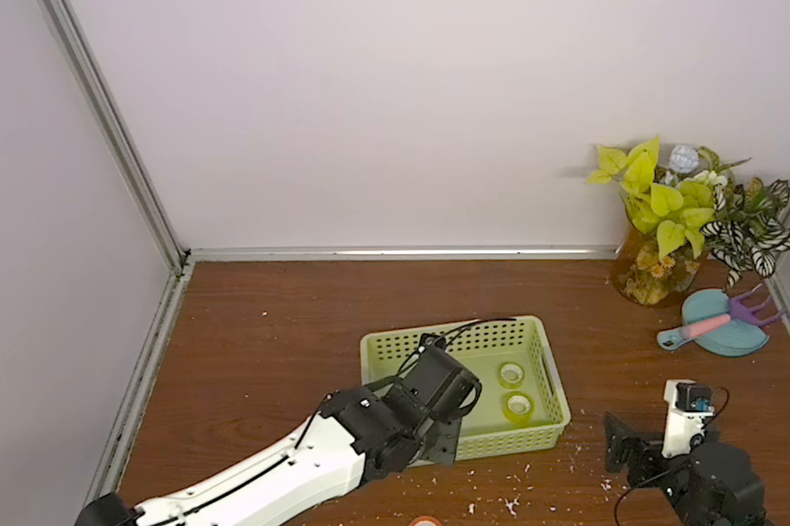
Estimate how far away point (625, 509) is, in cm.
75.3
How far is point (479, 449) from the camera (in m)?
0.928
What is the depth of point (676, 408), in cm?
73.8
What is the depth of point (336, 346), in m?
1.106
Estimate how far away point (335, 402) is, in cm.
58.2
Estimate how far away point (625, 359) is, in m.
1.081
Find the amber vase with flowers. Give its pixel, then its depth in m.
(652, 277), 1.099 m
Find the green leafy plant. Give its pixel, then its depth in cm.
(736, 224), 91.0 cm
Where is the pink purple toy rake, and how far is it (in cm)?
(738, 312), 113.3 cm
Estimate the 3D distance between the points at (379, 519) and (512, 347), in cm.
36.1
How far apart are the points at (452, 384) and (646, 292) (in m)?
0.638
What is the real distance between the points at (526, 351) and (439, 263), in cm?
28.1
